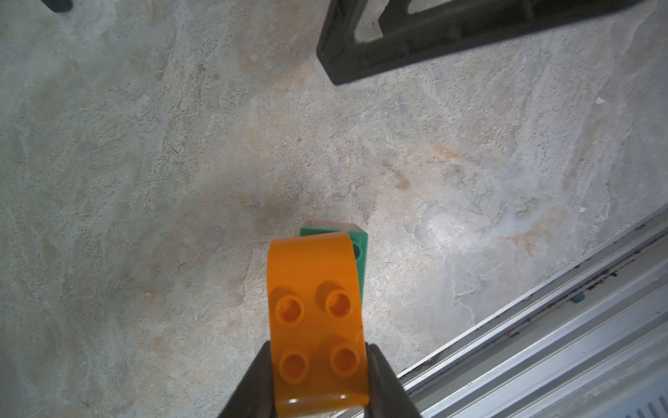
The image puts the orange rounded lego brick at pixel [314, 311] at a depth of 7.3 cm.
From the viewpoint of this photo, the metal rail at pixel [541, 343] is 20.4 cm away.
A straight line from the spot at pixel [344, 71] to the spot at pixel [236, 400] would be 11.1 cm long.
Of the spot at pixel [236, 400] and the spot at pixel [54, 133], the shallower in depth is the spot at pixel [236, 400].
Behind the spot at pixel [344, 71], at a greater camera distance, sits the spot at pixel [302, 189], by 9.9 cm.
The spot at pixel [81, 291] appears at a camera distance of 19.9 cm.
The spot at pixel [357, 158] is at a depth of 19.0 cm.
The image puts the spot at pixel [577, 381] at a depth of 20.4 cm.
